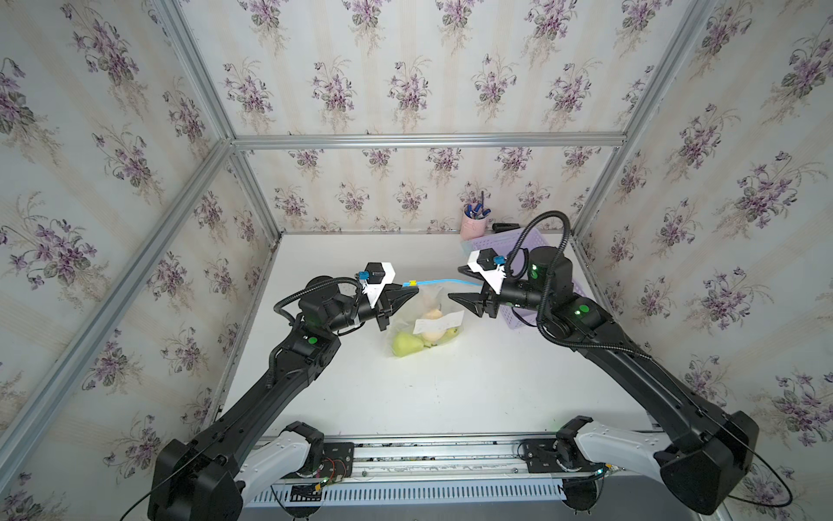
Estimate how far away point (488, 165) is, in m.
1.063
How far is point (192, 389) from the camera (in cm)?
81.9
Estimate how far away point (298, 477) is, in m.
0.719
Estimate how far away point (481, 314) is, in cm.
62.2
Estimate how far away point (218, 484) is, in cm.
37.2
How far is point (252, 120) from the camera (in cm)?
92.6
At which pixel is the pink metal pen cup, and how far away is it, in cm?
(470, 228), 115.0 cm
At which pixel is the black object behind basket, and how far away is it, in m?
(497, 227), 1.249 m
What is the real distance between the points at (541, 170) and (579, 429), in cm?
78.9
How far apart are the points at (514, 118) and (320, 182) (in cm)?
66.3
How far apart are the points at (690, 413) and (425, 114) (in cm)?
88.9
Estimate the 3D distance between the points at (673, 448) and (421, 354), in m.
0.534
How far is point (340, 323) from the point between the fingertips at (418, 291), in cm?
16.9
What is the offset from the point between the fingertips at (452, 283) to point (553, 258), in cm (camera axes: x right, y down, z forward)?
15.7, -5.2, -13.9
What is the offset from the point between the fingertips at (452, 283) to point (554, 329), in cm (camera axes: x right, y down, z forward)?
15.7, 6.8, -14.0
